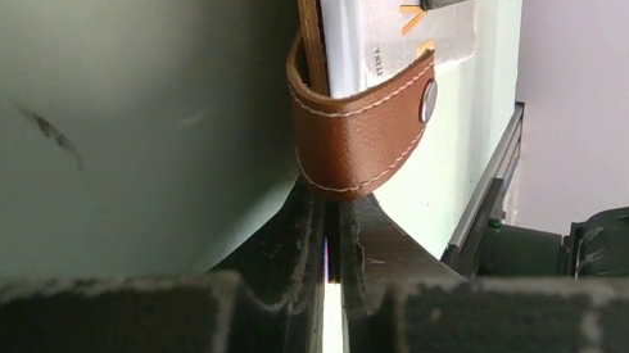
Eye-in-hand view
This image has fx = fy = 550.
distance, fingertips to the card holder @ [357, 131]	0.05 m
